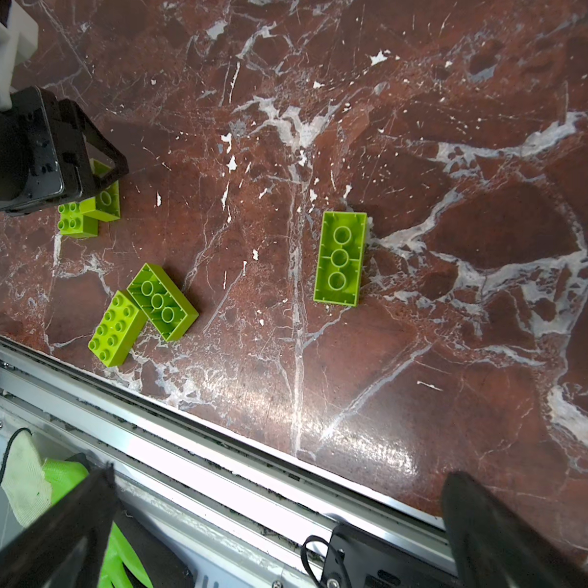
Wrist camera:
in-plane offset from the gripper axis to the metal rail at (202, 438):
64 mm left; 162 mm down
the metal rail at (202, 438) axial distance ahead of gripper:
160 mm
